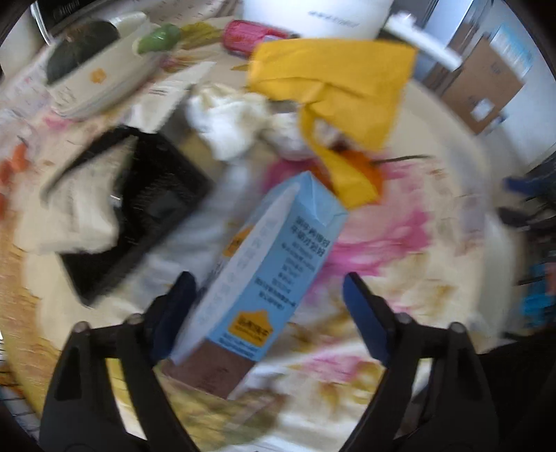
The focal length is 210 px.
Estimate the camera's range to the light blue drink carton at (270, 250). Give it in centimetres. about 9.4 centimetres
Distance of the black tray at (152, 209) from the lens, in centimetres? about 13.2 centimetres
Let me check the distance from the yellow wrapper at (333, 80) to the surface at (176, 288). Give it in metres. about 0.134 metres
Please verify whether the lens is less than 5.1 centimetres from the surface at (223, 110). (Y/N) N
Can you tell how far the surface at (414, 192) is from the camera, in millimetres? about 178 millimetres
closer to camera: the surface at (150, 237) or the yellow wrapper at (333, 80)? the yellow wrapper at (333, 80)
